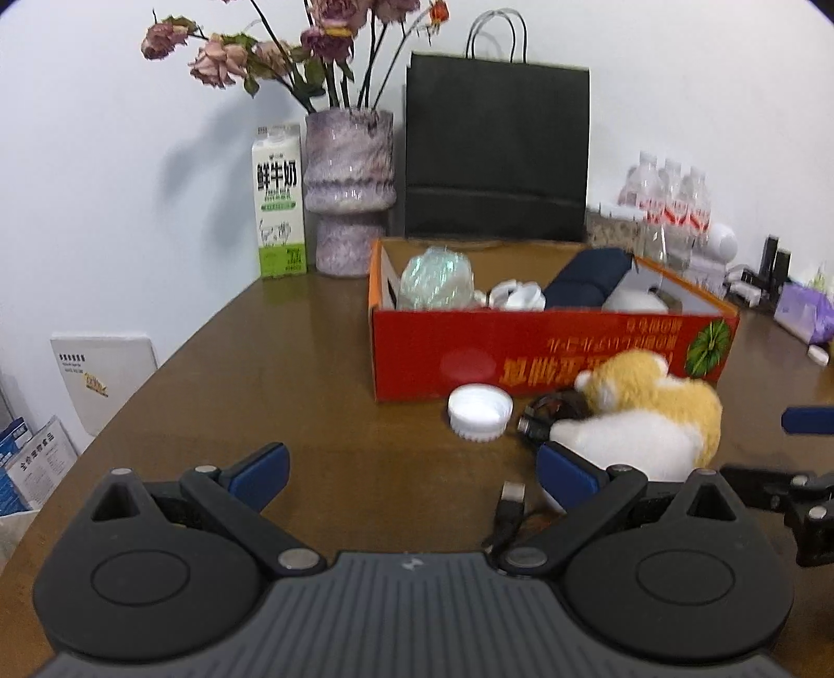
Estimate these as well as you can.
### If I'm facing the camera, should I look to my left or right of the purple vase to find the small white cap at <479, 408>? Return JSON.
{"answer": "left"}

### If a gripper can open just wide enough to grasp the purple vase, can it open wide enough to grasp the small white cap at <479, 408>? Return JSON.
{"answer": "yes"}

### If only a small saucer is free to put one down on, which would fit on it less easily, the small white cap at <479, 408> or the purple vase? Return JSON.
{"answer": "the purple vase"}

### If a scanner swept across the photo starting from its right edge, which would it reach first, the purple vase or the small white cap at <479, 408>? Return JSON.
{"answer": "the small white cap"}

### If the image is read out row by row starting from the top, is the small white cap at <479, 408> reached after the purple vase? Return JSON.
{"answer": "yes"}

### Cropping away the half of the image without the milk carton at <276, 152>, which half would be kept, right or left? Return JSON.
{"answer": "left"}

